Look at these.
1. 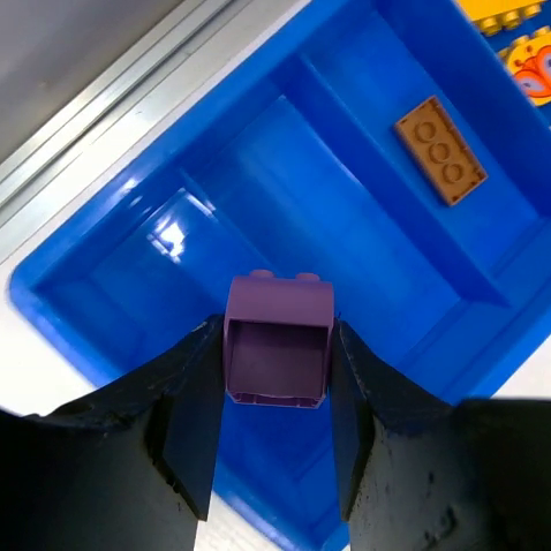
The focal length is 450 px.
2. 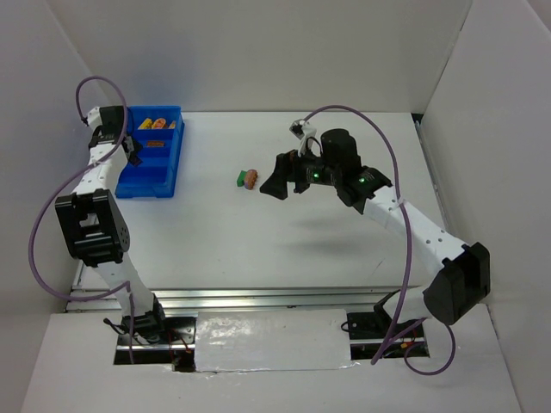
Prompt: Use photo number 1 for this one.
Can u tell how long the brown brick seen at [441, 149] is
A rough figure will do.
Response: 6 cm

